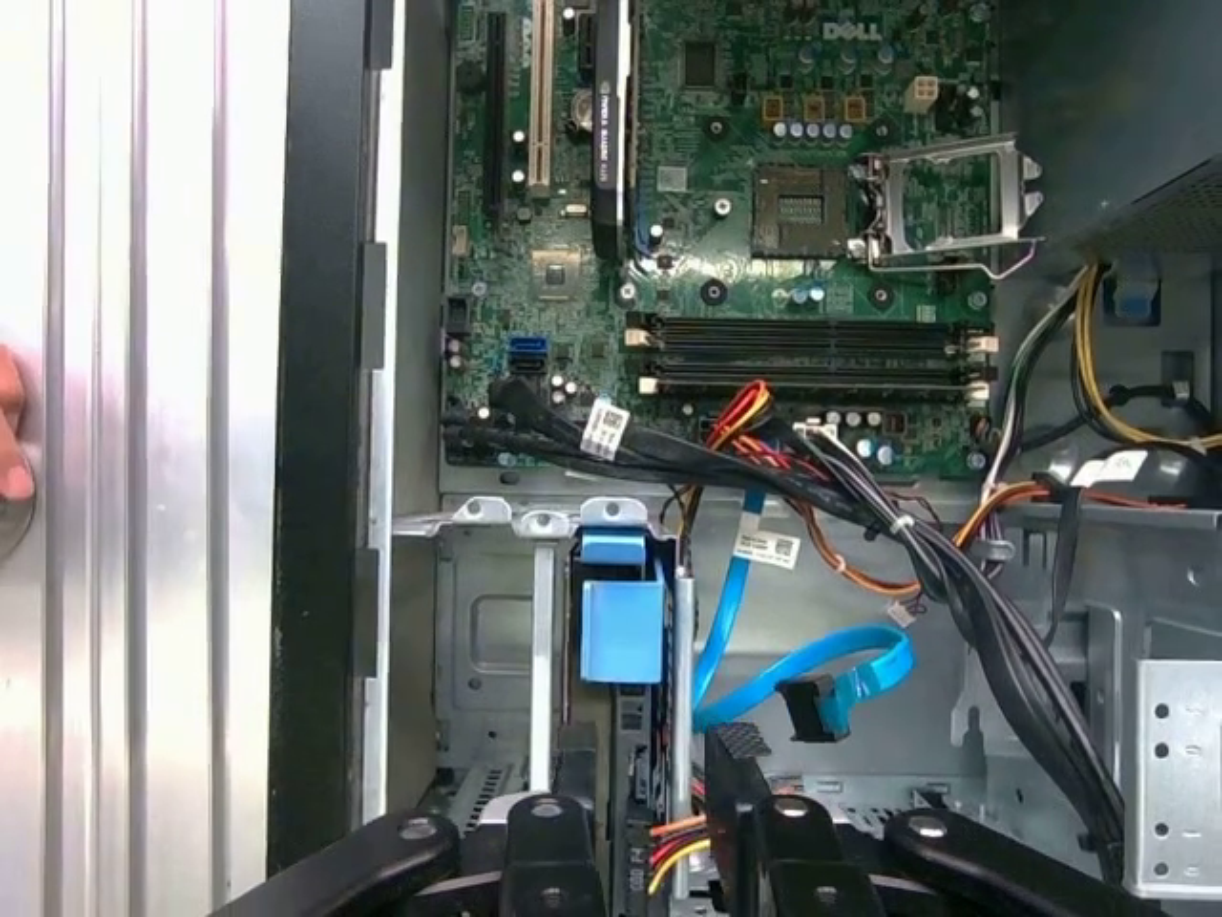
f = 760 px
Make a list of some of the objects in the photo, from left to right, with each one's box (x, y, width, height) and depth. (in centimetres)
1. silver metal bracket: [393, 497, 281, 44], 20.0 cm
2. black cable bundle: [443, 380, 680, 503], 23.2 cm
3. green motherboard: [445, 0, 552, 478], 34.1 cm
4. silver metal bracket: [527, 541, 31, 252], 20.0 cm
5. blue plastic latch: [580, 581, 84, 103], 19.8 cm
6. blue plastic latch: [580, 527, 67, 40], 19.3 cm
7. silver metal bracket: [670, 567, 27, 333], 20.6 cm
8. silver metal bracket: [859, 134, 184, 147], 33.5 cm
9. silver metal bracket: [1125, 661, 97, 239], 19.1 cm

